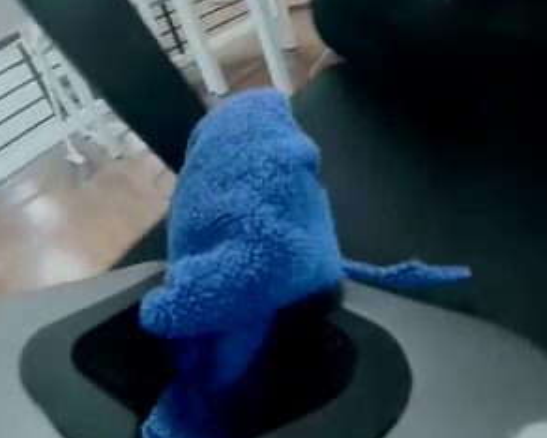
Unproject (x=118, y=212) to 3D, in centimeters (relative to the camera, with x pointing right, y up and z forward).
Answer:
(-56.6, 0.0, 97.0)

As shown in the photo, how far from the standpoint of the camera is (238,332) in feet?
0.290

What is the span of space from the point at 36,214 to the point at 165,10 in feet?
6.889

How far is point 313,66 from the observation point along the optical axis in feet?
4.408

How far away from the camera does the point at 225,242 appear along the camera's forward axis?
0.266ft

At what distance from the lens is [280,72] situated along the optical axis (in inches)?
41.48

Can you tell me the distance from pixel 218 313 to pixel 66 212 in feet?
4.299

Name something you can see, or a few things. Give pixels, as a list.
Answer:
- cloth (246, 214)

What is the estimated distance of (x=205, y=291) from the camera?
80 mm

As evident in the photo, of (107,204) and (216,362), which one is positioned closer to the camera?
(216,362)

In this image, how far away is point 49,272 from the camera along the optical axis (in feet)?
2.689

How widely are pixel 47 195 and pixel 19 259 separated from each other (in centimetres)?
45.7

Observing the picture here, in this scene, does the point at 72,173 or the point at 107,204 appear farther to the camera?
the point at 72,173

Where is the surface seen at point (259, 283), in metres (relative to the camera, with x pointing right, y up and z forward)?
(-0.004, -0.018, 0.083)

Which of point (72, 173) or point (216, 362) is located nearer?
point (216, 362)

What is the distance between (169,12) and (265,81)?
153.8cm

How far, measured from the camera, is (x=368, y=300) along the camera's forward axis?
0.311 ft

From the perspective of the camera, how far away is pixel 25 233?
3.327 ft
